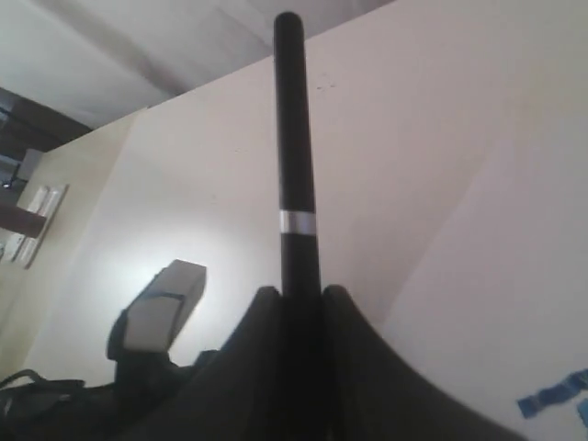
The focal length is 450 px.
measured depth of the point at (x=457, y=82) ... 321 mm
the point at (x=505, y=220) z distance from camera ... 253 mm
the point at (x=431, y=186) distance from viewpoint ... 302 mm
